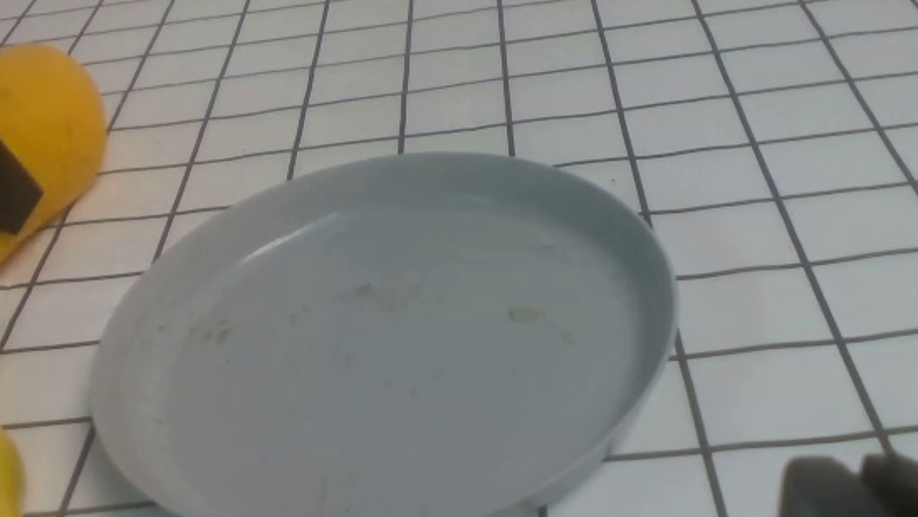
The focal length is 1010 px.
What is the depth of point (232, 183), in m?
0.484
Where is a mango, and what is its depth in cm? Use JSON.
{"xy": [46, 131], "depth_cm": 44.4}
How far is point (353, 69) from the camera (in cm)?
56.1
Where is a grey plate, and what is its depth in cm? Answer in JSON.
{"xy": [391, 351], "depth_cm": 36.4}
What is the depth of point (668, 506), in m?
0.305
